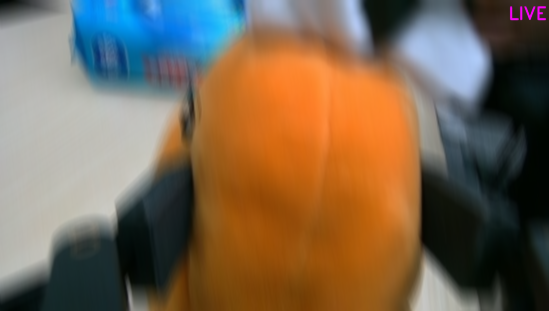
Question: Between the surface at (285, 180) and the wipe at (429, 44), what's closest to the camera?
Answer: The surface at (285, 180).

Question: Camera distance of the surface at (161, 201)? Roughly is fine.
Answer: 7 cm.

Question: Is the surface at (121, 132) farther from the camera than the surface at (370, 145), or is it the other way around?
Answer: The surface at (121, 132).

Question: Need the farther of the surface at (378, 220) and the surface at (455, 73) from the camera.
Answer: The surface at (455, 73).

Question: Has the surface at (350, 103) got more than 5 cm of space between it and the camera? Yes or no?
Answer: Yes.

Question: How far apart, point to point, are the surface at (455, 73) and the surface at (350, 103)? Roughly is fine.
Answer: 6 cm.

